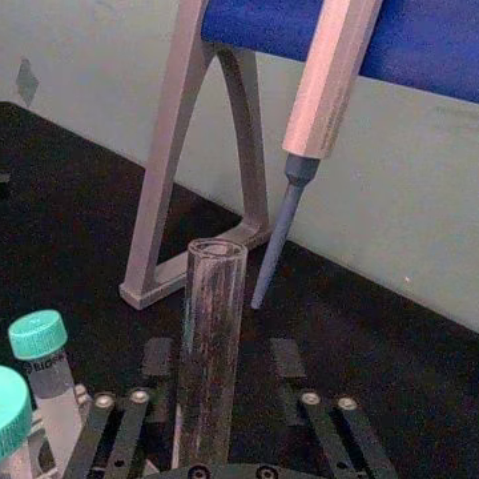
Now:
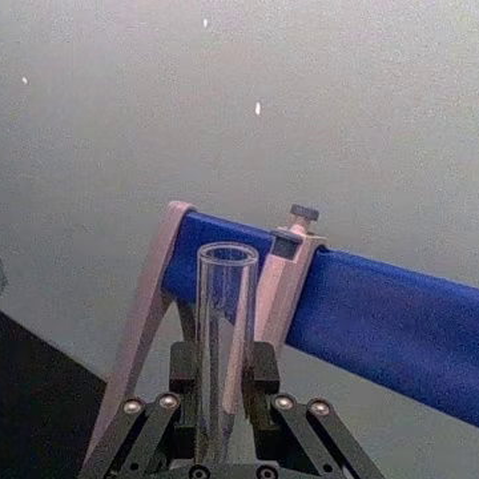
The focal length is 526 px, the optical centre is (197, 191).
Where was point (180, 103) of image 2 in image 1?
out of view
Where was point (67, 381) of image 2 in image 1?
[109, 171]
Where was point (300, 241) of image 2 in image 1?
out of view
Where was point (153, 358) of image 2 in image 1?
[196, 140]
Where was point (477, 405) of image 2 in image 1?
out of view
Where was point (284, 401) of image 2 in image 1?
on the gripper
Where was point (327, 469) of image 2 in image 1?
on the gripper
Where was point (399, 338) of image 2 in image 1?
out of view
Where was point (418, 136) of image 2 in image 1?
out of view
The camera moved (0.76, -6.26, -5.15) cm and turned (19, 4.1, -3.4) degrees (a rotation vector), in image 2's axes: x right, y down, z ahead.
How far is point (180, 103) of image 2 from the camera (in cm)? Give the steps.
In image 1: out of view, so can't triangulate
Estimated depth ≈ 57.2 cm
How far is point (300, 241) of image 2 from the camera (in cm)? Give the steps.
In image 1: out of view, so can't triangulate
Estimated depth ≈ 32.6 cm
